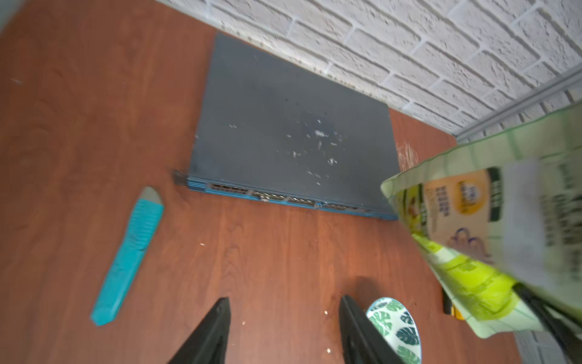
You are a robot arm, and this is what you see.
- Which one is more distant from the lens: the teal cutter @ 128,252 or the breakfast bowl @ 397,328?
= breakfast bowl
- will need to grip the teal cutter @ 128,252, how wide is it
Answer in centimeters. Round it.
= 3
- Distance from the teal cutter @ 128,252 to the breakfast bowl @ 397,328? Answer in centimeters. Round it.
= 43
